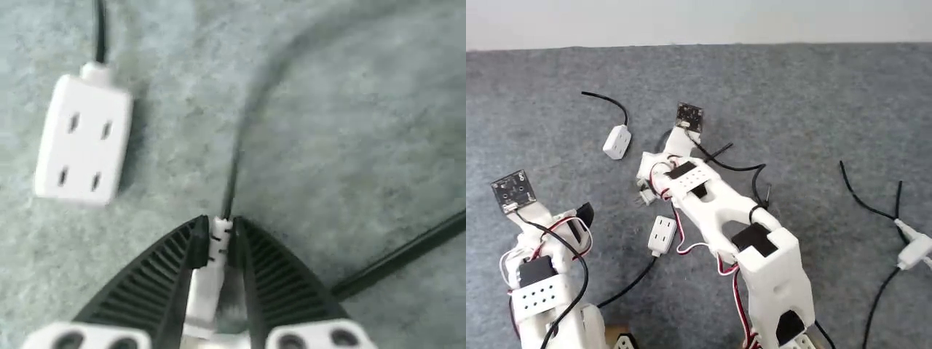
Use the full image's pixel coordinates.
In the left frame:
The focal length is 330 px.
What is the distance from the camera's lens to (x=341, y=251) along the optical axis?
0.426 feet

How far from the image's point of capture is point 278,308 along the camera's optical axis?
8.5 cm

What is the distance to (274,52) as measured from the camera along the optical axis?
14.8 centimetres

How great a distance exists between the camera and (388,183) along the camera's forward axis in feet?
0.407

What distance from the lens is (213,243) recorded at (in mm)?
128

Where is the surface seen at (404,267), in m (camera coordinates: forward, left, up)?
(0.119, -0.062, -0.034)

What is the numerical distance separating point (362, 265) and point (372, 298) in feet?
0.040

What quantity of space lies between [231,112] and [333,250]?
0.076 metres

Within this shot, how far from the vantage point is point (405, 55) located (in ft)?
0.404

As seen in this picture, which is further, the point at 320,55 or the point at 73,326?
the point at 320,55

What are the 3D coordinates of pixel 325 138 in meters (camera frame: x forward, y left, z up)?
(0.135, -0.039, 0.013)

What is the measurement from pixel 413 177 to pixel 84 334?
0.374ft

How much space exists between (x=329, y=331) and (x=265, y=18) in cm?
13.2

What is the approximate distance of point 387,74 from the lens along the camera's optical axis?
0.412 feet

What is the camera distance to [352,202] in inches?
5.10

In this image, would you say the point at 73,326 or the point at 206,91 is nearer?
the point at 73,326

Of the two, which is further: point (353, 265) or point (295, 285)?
point (353, 265)
